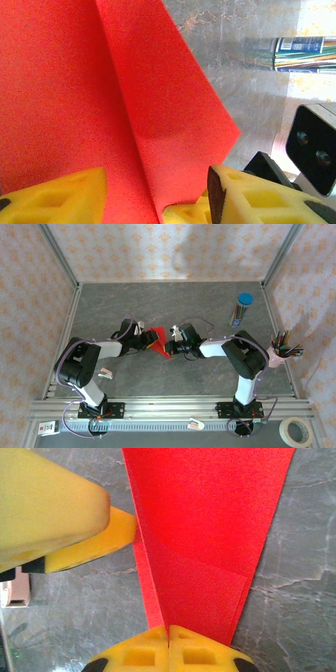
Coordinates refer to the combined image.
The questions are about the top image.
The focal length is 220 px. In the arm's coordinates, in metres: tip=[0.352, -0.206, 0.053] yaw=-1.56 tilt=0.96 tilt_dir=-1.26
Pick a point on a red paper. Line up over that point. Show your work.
Red paper: pixel (90, 101)
Spot straight below the gripper: (105, 155)
Error right in the picture ≈ -0.005 m
Error up in the picture ≈ 0.030 m
Picture right, in the arm's axes = (cos(yaw), sin(yaw)) = (cos(-1.56), sin(-1.56)) = (0.011, -1.000)
Picture up, in the arm's axes = (-sin(yaw), cos(yaw)) = (1.000, 0.011)
Move = error right · picture right + error up · picture up = -0.005 · (0.011, -1.000) + 0.030 · (1.000, 0.011) = (0.030, 0.005) m
New position = tip + move = (0.352, -0.206) + (0.030, 0.005) = (0.382, -0.201) m
Distance to move = √(0.030² + 0.005²) = 0.030 m
Lined up to begin with (within 0.02 m)? 0.030 ≥ 0.02, so no
